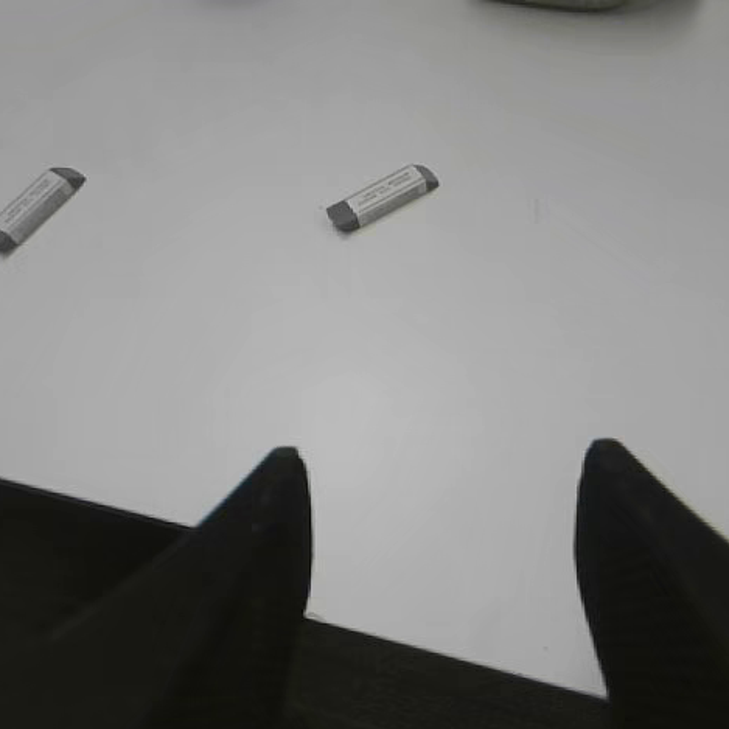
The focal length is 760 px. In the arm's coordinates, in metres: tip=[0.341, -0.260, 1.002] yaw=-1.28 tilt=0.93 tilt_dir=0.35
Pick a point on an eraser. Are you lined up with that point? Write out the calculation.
Eraser: at (411, 182)
Going straight down, the gripper lands at: (482, 661)
Offset right in the image ≈ -0.029 m
Offset up in the image ≈ 0.241 m
Image right, in the arm's axes = (cos(yaw), sin(yaw)) = (cos(-1.28), sin(-1.28)) = (0.287, -0.958)
Image up, in the arm's axes = (-sin(yaw), cos(yaw)) = (0.958, 0.287)
Move = offset right · image right + offset up · image up = -0.029 · (0.287, -0.958) + 0.241 · (0.958, 0.287) = (0.223, 0.097) m
Target = tip + move = (0.341, -0.260) + (0.223, 0.097) = (0.564, -0.163) m
Length of the move = √(0.223² + 0.097²) = 0.243 m
Lined up (within 0.02 m)? 0.243 ≥ 0.02, so no
